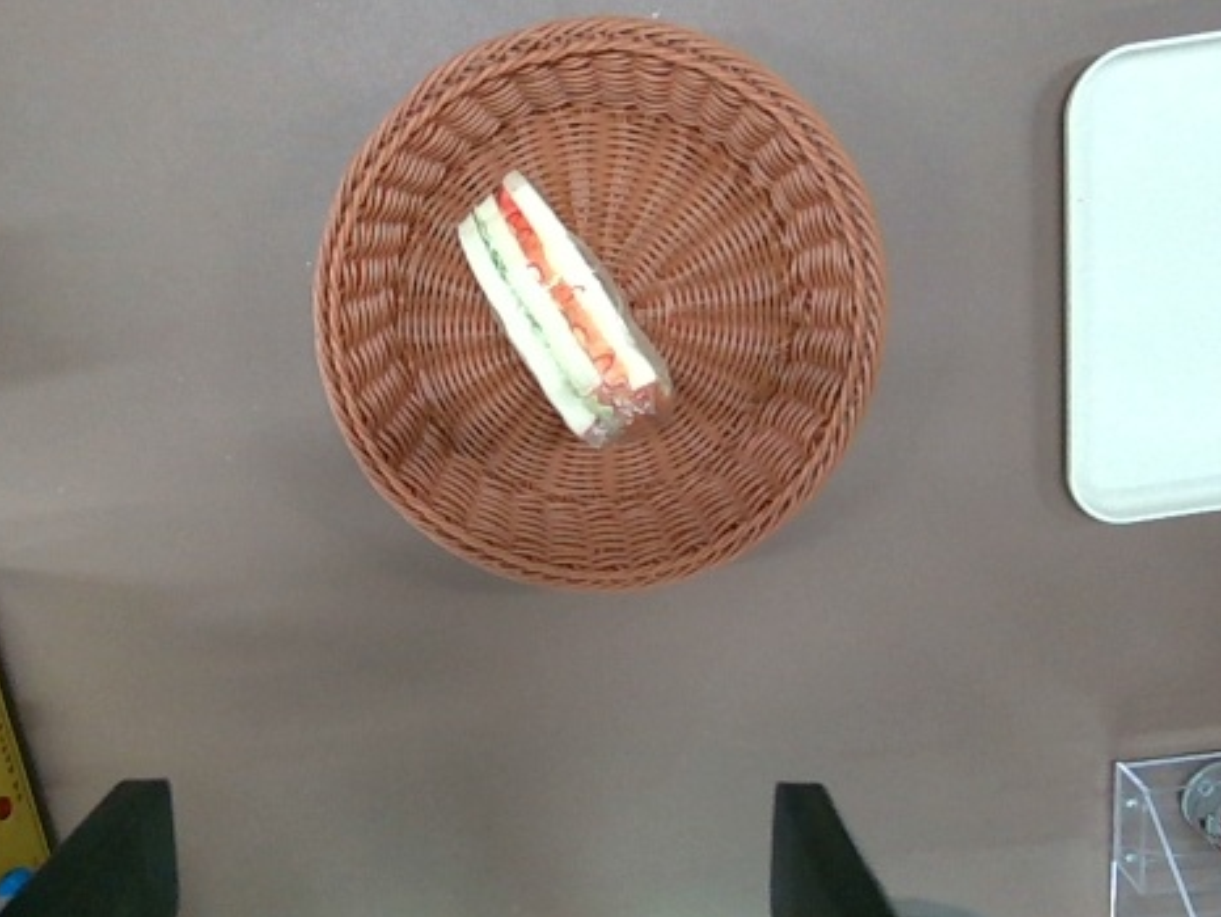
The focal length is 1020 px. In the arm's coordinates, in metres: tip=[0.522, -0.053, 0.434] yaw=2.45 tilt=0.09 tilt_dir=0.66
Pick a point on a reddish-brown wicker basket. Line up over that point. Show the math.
Reddish-brown wicker basket: at (698, 176)
Where the gripper would land: (545, 375)
Error right in the picture ≈ 0.083 m
Error up in the picture ≈ 0.109 m
Picture right, in the arm's axes = (cos(yaw), sin(yaw)) = (cos(2.45), sin(2.45)) = (-0.770, 0.638)
Picture up, in the arm's axes = (-sin(yaw), cos(yaw)) = (-0.638, -0.770)
Move = error right · picture right + error up · picture up = 0.083 · (-0.770, 0.638) + 0.109 · (-0.638, -0.770) = (-0.133, -0.031) m
New position = tip + move = (0.522, -0.053) + (-0.133, -0.031) = (0.389, -0.084) m
Distance to move = √((-0.133)² + (-0.031)²) = 0.137 m
Already lined up (within 0.02 m)? 0.137 ≥ 0.02, so no
